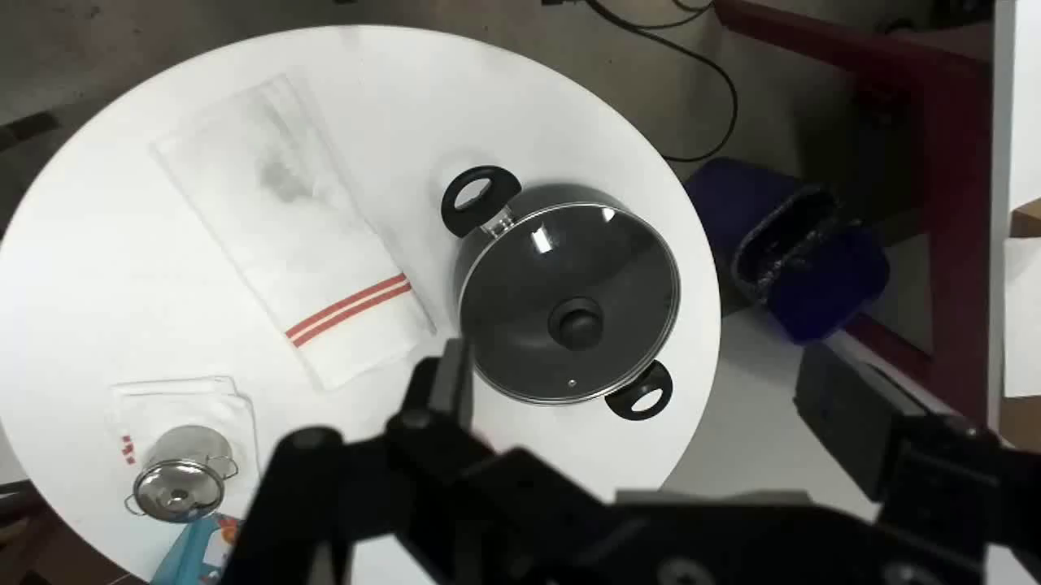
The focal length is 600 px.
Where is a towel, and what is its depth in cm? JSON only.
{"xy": [293, 236], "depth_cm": 64.6}
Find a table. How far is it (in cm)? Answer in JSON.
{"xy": [81, 268], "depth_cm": 62.5}
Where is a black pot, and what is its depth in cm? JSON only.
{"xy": [560, 268], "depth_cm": 60.4}
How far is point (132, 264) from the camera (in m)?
0.631
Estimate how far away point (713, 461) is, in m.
1.224
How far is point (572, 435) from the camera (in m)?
0.856
